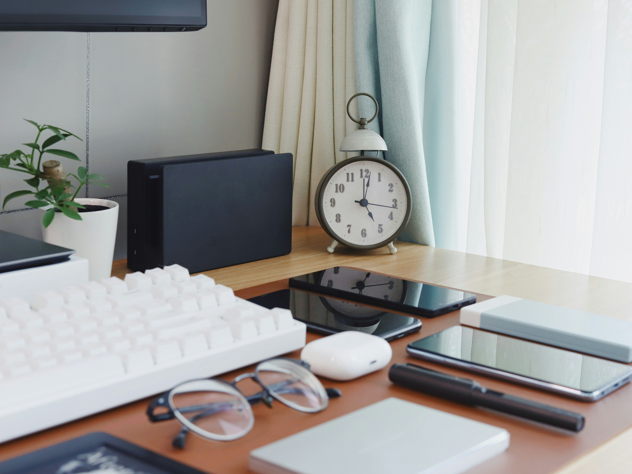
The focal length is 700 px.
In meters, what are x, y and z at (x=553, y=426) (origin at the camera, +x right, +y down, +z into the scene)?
(0.18, 0.15, 0.53)

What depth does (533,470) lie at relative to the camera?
0.46 meters

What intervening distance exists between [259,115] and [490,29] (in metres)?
0.49

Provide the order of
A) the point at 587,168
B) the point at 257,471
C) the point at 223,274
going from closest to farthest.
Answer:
the point at 257,471
the point at 223,274
the point at 587,168

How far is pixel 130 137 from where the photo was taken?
1.23 metres

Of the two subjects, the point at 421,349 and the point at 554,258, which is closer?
the point at 421,349

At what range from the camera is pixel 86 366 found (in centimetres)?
53

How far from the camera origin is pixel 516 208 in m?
1.30

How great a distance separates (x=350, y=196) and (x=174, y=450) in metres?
0.77

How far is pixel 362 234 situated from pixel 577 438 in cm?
71

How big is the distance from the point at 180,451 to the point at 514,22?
1066mm

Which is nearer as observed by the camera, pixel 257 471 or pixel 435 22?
pixel 257 471

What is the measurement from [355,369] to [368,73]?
2.72ft

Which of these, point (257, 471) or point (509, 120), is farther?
point (509, 120)

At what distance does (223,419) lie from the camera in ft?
1.68

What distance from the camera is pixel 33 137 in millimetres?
1104

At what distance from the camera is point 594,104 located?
1.21m

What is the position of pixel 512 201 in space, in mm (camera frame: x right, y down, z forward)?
(370, -68, 1301)

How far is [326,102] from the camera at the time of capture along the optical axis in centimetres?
139

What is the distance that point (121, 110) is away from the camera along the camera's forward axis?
1206 mm

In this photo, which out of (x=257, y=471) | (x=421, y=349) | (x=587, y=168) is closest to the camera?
(x=257, y=471)

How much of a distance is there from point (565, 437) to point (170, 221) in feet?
2.17

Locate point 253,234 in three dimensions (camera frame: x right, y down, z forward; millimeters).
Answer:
(-101, -4, 1132)
